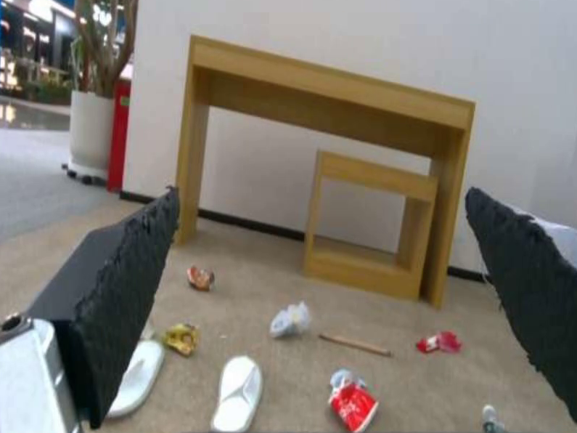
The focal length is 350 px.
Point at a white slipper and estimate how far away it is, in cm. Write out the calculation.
Position in the image: (241, 379)
Edges: (219, 391), (259, 399)
Size in the image = sqrt((259 - 219)**2 + (399 - 391)**2) = 41 px
True size ~ 9.5 cm
Distance = focal length * true size / size in the image = 350 * 9.5 / 41 = 81.1 cm
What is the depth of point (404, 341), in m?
1.296
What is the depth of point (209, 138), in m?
2.216
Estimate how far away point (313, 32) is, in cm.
215.0
